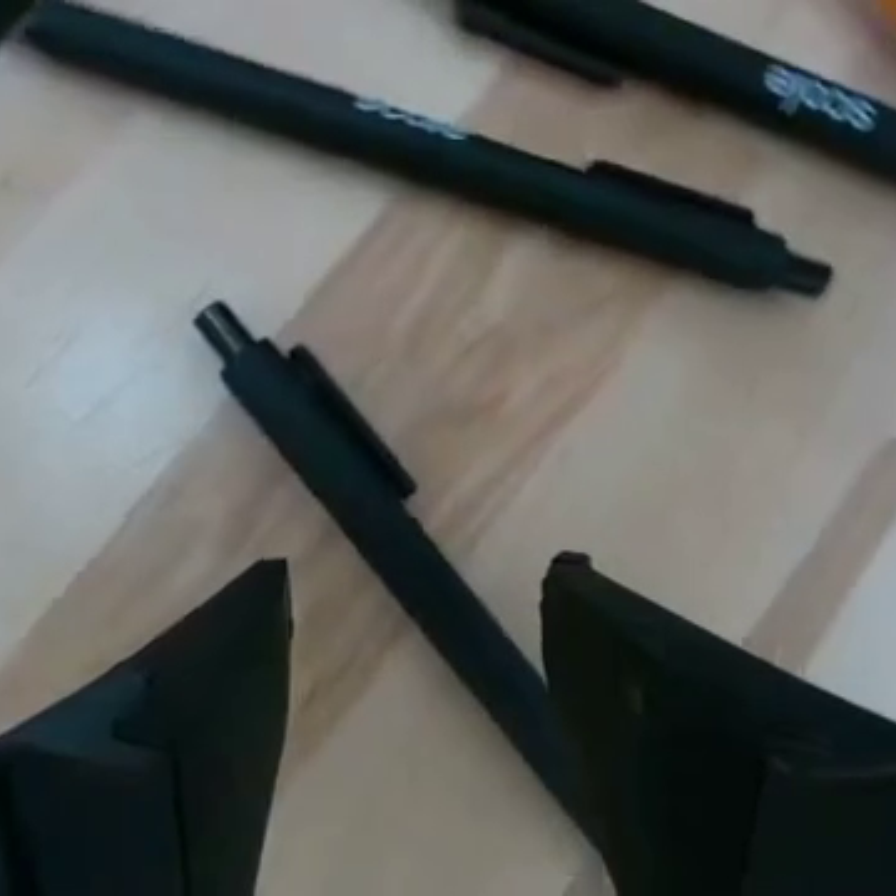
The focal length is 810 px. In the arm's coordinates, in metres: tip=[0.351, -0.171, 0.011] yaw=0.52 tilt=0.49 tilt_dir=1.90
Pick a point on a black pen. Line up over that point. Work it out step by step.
Black pen: at (369, 486)
Where the gripper would land: (406, 592)
Gap right in the picture ~ -0.006 m
Gap up in the picture ~ 0.016 m
Picture right, in the arm's axes = (cos(yaw), sin(yaw)) = (cos(0.52), sin(0.52)) = (0.868, 0.497)
Picture up, in the arm's axes = (-sin(yaw), cos(yaw)) = (-0.497, 0.868)
Move = gap right * picture right + gap up * picture up = -0.006 * (0.868, 0.497) + 0.016 * (-0.497, 0.868) = (-0.013, 0.011) m
New position = tip + move = (0.351, -0.171) + (-0.013, 0.011) = (0.338, -0.160) m
Length of the move = sqrt((-0.013)**2 + 0.011**2) = 0.017 m
Lined up before the move (within 0.02 m)? 0.017 < 0.02, so yes
